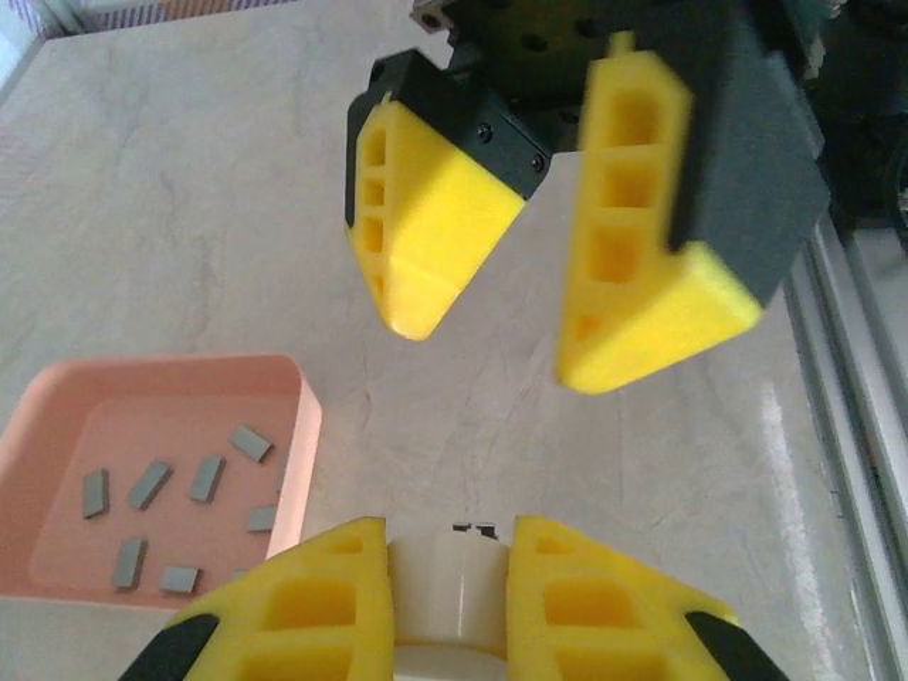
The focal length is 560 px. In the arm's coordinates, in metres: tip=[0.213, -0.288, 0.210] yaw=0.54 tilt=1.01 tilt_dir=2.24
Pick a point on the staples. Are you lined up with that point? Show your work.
Staples: pixel (149, 483)
Going straight down, the gripper lands at: (538, 631)
Gap right in the picture: about -0.217 m
Gap up in the picture: about 0.081 m
Picture right, in the arm's axes = (cos(yaw), sin(yaw)) = (cos(0.54), sin(0.54)) = (0.858, 0.514)
Picture up, in the arm's axes = (-sin(yaw), cos(yaw)) = (-0.514, 0.858)
Move = gap right * picture right + gap up * picture up = -0.217 * (0.858, 0.514) + 0.081 * (-0.514, 0.858) = (-0.228, -0.042) m
New position = tip + move = (0.213, -0.288) + (-0.228, -0.042) = (-0.015, -0.330) m
Length of the move = sqrt((-0.228)^2 + (-0.042)^2) = 0.232 m
Lined up (within 0.02 m)? 0.232 >= 0.02, so no
